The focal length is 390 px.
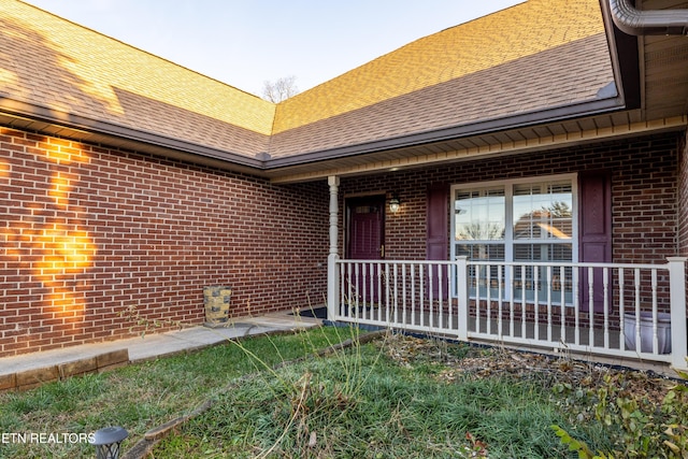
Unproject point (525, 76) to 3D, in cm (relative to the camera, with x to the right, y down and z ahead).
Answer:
(249, -210, 532)

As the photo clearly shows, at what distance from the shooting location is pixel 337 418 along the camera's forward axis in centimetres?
246

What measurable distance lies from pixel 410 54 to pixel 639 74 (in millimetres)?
5811

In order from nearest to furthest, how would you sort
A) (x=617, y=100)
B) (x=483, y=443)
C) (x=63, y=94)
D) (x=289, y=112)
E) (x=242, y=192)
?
(x=483, y=443) → (x=617, y=100) → (x=63, y=94) → (x=242, y=192) → (x=289, y=112)

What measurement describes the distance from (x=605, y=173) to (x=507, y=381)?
3587 mm

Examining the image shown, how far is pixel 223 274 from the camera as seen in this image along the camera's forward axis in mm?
6453

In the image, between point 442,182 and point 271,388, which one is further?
point 442,182

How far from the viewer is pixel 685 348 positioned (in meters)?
3.48

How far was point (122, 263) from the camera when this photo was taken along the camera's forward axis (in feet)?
17.2

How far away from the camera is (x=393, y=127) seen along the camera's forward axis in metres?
5.73

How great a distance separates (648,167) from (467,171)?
7.94 ft

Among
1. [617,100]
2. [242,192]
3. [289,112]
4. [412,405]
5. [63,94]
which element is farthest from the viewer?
[289,112]

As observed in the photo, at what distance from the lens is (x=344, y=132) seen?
255 inches

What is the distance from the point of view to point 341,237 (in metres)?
8.41

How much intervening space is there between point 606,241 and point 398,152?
10.1ft

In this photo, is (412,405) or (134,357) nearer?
(412,405)

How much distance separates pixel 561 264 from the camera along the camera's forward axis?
163 inches

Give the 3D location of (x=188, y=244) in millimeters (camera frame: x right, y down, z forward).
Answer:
(-2407, 233, 5992)

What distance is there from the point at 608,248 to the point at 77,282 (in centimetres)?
692

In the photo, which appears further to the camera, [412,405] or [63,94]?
[63,94]

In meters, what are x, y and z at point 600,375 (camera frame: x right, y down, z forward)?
(2.30, 1.31, 3.46)

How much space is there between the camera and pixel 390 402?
2.77m

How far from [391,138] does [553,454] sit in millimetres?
4051
